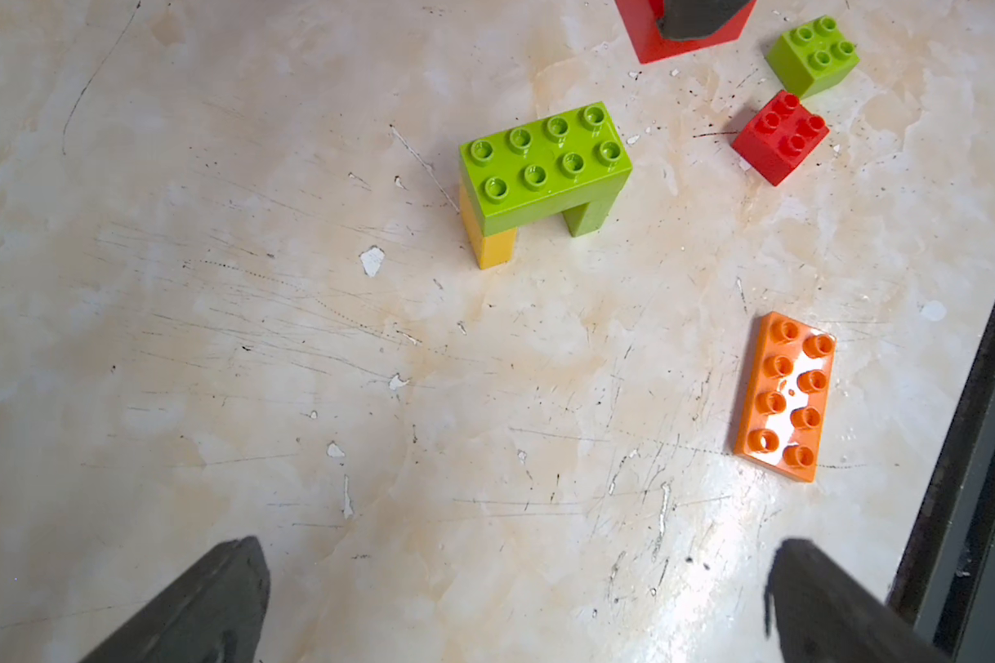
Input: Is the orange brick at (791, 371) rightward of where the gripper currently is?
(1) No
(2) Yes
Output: (2)
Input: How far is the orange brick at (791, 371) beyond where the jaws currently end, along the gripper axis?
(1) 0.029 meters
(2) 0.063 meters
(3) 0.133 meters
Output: (3)
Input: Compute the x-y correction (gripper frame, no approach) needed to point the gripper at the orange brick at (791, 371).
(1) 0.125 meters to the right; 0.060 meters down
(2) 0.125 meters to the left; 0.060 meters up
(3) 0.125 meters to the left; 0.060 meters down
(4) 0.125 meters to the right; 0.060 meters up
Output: (1)
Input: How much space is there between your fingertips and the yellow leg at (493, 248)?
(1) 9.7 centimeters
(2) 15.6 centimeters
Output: (2)
